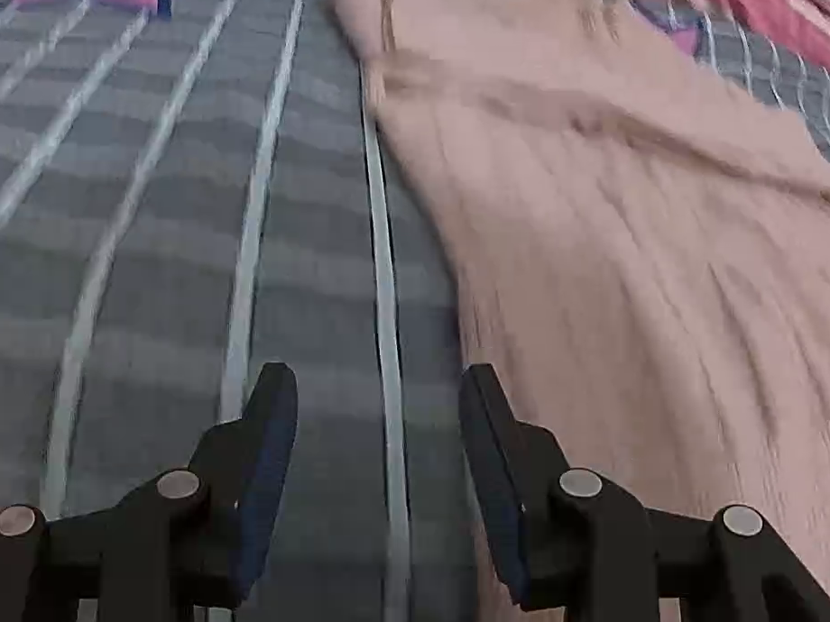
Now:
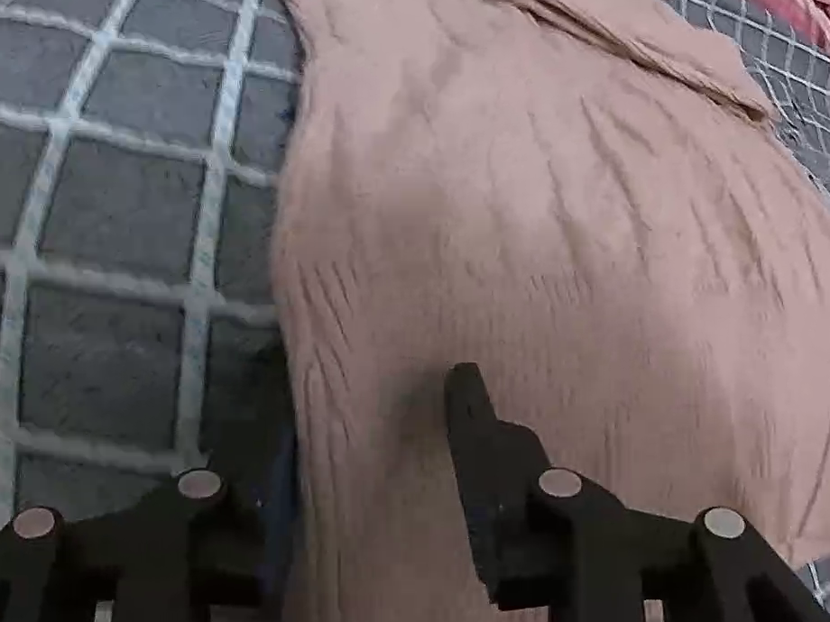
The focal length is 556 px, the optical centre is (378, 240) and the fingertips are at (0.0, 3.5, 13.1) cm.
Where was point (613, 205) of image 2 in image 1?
[732, 370]
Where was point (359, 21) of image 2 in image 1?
[487, 202]
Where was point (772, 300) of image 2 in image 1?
out of view
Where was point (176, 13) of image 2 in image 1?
[309, 221]
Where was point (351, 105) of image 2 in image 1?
[505, 320]
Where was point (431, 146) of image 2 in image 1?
[581, 350]
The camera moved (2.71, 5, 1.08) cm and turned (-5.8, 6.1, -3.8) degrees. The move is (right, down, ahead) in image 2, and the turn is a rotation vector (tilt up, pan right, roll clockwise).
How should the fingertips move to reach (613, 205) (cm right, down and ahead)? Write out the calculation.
Same point in image 1: (732, 370)
Lens distortion: too large to triangulate
Depth by eye ≈ 16.7 cm
Right of the camera ≈ 7.5 cm
Down from the camera ≈ -1.1 cm
From the fingertips = (right, down, depth) − fingertips = (7.5, -1.1, 16.7) − (0.0, 3.5, 13.1) = (7.5, -4.6, 3.6) cm
Between the fingers? no
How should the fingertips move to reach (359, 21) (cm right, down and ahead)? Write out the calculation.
Same point in image 1: (487, 202)
Lens distortion: too large to triangulate
Depth by eye ≈ 19.3 cm
Right of the camera ≈ -0.7 cm
Down from the camera ≈ -8.1 cm
From the fingertips = (right, down, depth) − fingertips = (-0.7, -8.1, 19.3) − (0.0, 3.5, 13.1) = (-0.7, -11.6, 6.2) cm
Between the fingers? no
